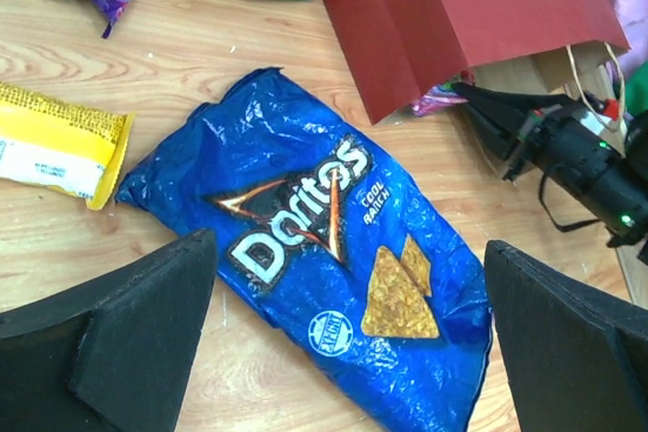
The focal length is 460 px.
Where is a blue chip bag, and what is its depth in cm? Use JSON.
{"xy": [334, 244], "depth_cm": 32.7}
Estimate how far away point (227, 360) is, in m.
0.29
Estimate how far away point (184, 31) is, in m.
0.34
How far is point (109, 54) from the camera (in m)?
0.31
